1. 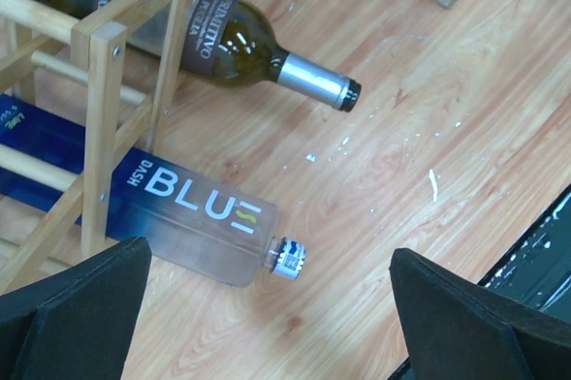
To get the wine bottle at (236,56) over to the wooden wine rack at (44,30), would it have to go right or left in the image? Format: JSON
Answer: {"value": "left"}
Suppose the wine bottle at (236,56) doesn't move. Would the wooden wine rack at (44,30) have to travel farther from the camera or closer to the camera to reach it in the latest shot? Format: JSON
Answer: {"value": "farther"}
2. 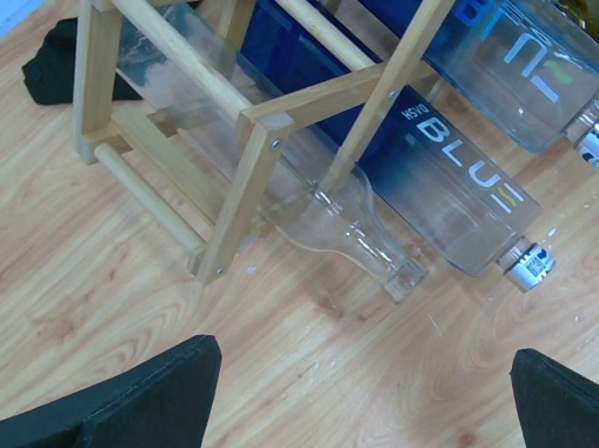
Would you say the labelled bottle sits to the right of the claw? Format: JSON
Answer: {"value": true}
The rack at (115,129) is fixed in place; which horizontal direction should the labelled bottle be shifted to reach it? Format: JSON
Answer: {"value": "left"}
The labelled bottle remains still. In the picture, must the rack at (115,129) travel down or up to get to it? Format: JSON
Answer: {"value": "up"}
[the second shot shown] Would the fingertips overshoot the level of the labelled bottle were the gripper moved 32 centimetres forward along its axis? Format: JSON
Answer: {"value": true}
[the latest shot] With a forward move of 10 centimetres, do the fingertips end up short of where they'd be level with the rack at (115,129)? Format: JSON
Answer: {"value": true}
